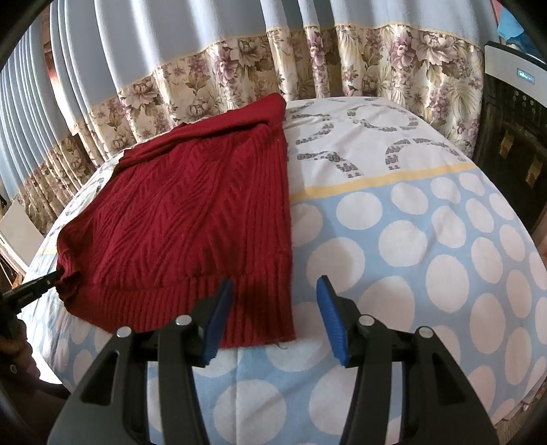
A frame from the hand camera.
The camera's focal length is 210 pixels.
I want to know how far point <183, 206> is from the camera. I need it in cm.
21.9 cm, roughly.
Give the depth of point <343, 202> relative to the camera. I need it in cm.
Point <343, 202> sits about 20.0 cm away.
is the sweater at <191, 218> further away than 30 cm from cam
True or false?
false
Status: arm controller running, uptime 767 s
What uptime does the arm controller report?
The arm controller reports an uptime of 767 s.
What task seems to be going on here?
Folding a red sweater
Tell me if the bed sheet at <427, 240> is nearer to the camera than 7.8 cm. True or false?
false
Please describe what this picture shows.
A red knitted sweater lies on a blue and white patterned sheet in front of floral curtains, with black grippers reaching in from the bottom and the left.
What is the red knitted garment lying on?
A polka-dot patterned sheet
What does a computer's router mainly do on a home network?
Directs data between devices and the internet
